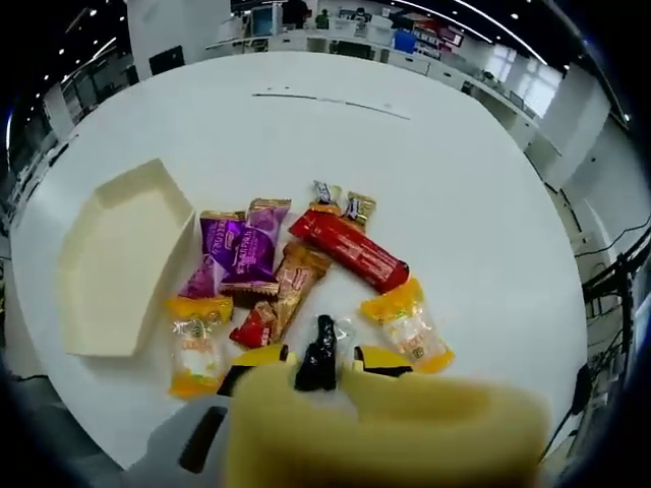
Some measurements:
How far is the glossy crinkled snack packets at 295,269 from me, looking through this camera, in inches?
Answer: 5.7 in
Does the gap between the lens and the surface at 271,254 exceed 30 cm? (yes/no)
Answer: no
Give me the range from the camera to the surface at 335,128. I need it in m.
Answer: 0.261 m
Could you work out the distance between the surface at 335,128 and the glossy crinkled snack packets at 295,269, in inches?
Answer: 8.5 in
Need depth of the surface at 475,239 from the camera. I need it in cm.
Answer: 19.0 cm
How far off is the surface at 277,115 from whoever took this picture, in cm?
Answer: 27.3 cm
